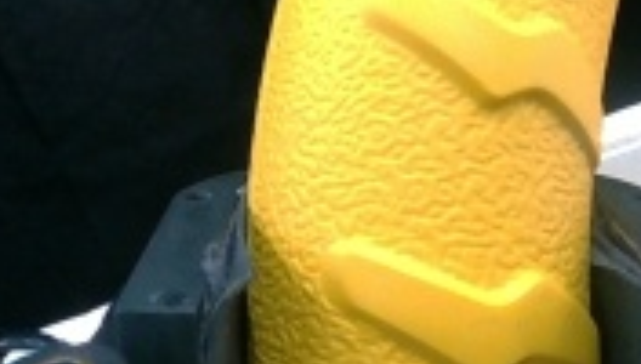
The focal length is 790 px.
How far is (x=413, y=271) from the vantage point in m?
0.074

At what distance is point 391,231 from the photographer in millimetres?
76

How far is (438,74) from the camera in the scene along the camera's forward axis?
0.076 m

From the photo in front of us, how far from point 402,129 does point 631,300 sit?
29 millimetres

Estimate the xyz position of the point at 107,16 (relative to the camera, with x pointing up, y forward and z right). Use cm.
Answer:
(23.1, 111.6, -29.6)

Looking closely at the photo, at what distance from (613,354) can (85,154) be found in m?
1.181

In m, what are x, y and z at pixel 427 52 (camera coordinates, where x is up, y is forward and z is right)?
(0.012, 0.076, 0.010)

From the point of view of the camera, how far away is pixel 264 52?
1.202m

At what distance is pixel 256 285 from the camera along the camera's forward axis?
83 millimetres

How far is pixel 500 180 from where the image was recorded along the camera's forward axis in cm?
7.5

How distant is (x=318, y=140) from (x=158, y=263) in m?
0.021

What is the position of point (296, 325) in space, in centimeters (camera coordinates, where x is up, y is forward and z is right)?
(-1.4, 7.9, -0.2)

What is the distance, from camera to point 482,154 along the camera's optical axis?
0.075 metres

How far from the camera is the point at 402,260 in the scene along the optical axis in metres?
0.075

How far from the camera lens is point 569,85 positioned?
7.7 cm

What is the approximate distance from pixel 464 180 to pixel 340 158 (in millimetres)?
12

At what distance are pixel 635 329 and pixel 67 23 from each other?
3.676 feet

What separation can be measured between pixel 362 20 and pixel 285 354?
0.113ft
